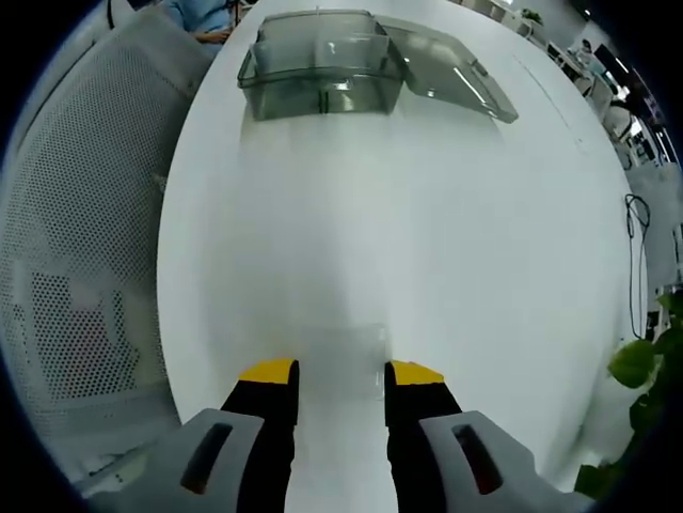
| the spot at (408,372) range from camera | 3.5 in. |
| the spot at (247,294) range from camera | 4.9 in. |
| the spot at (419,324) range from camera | 5.0 in. |
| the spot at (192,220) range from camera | 5.1 in. |
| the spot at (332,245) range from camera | 5.2 in. |
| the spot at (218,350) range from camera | 4.7 in. |
